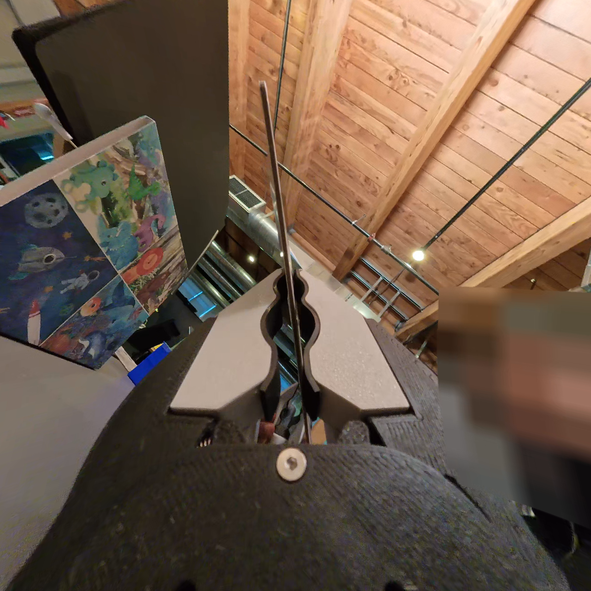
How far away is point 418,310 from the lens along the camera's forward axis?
341.5 centimetres

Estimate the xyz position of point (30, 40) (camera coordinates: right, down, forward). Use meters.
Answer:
(-0.175, -0.168, 0.164)

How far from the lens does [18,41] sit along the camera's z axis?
0.163 meters

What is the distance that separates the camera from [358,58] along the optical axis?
7.365 feet

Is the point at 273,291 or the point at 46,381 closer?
the point at 273,291

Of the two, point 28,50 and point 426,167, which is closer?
point 28,50

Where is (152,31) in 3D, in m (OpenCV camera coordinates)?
(-0.139, -0.256, 0.240)

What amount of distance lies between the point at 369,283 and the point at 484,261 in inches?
59.19

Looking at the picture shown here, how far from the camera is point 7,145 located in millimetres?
4800

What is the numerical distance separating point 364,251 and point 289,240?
1068mm

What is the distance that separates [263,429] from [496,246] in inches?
111.47

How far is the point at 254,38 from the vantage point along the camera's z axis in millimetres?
2809

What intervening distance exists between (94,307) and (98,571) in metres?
0.353

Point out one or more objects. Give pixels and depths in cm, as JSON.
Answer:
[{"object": "thin flat puzzle board", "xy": [280, 206], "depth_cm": 12.1}, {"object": "puzzle box", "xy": [80, 239], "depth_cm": 24.1}, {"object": "grey table", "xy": [38, 416], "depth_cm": 18.6}, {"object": "black panel", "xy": [137, 96], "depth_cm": 25.4}]

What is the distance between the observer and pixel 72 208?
0.217 metres

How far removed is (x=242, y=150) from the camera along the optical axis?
12.893 feet

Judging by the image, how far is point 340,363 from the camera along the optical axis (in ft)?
0.253
